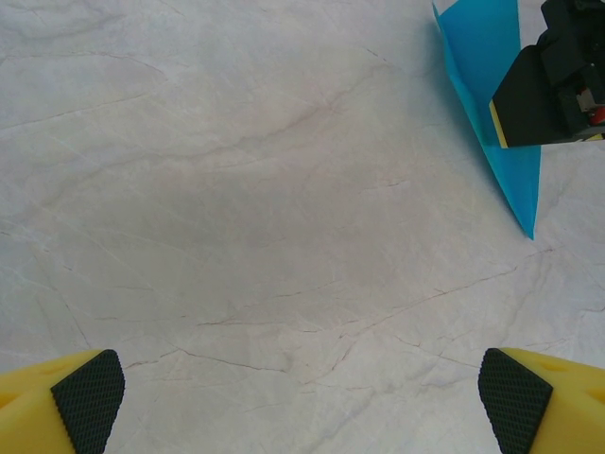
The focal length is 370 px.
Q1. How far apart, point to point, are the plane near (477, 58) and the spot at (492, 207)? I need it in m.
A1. roughly 0.112 m

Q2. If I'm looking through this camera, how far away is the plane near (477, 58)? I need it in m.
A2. Maybe 0.274 m.

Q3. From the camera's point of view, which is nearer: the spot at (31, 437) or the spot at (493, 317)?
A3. Should be the spot at (31, 437).

